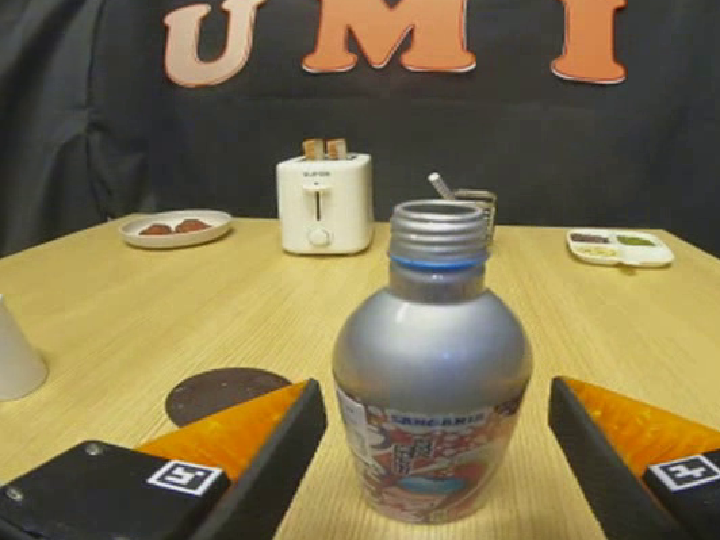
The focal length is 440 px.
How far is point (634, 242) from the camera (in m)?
0.712
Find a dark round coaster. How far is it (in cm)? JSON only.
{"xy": [218, 390], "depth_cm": 28.0}
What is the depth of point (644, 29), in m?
0.799
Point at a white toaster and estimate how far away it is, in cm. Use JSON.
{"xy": [324, 200], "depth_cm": 68.1}
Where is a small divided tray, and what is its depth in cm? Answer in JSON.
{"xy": [620, 246], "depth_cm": 69.9}
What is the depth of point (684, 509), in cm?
5.4
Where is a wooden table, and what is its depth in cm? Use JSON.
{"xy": [709, 340], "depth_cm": 37.1}
